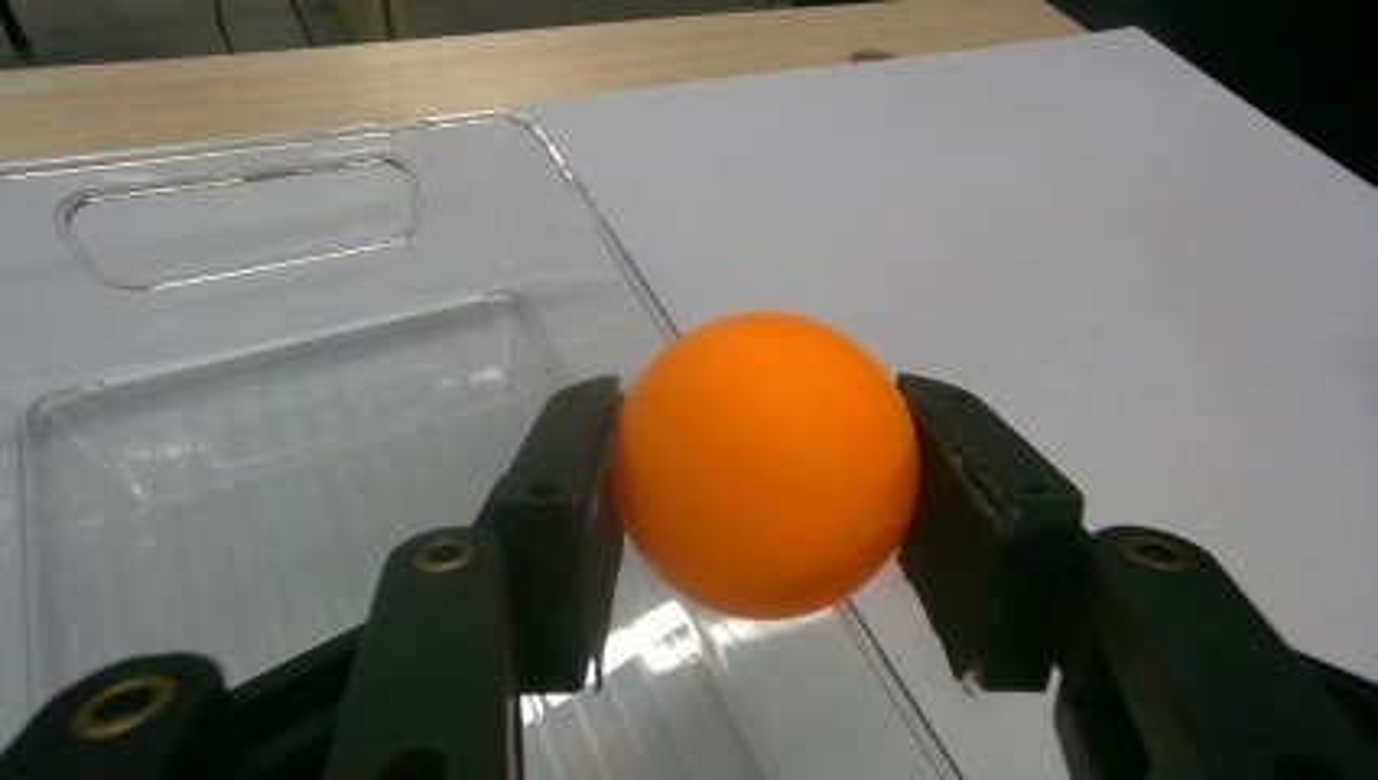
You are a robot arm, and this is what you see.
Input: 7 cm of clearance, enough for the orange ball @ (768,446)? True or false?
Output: true
